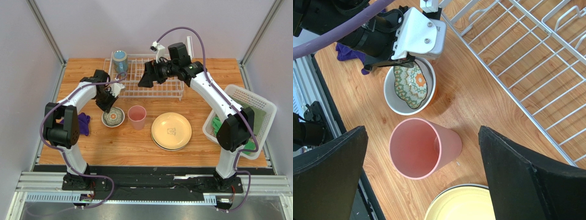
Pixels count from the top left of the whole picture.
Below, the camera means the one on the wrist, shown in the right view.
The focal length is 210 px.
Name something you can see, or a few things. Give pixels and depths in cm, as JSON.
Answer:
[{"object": "bowl", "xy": [410, 86], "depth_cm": 44.0}, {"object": "tumbler", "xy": [422, 147], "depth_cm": 37.8}]

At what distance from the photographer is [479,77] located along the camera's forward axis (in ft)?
1.317

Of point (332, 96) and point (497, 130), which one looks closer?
point (497, 130)

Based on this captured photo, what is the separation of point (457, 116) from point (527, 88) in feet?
0.434

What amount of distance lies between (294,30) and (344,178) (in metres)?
0.188

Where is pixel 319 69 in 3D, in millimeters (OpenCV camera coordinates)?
(-370, -126, 611)

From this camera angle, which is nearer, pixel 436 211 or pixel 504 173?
pixel 504 173

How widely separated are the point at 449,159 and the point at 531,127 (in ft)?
0.484

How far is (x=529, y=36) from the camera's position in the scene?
0.369 meters

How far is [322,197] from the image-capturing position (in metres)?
0.083

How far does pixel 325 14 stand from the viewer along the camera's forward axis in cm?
21.9

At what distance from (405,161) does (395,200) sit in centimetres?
17.2

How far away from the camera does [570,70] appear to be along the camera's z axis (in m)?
0.339

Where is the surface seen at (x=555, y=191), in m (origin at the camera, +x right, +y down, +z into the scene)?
(0.034, 0.024, 0.063)

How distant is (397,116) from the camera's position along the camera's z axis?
469 mm

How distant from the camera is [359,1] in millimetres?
224

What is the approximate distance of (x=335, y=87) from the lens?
56.9cm

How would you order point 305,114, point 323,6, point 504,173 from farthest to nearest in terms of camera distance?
point 305,114
point 323,6
point 504,173
